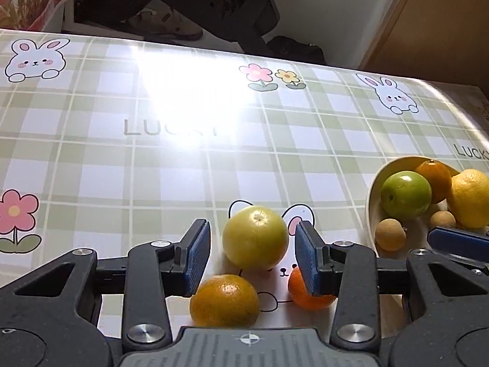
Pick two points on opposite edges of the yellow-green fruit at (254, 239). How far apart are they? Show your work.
Real span: about 4.5 cm
Edges: (247, 270), (262, 206)
Span in the image = sqrt((262 - 247)^2 + (270 - 206)^2) = 66 px
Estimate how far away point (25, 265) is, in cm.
19.6
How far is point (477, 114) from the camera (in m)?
0.51
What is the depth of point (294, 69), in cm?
43.9
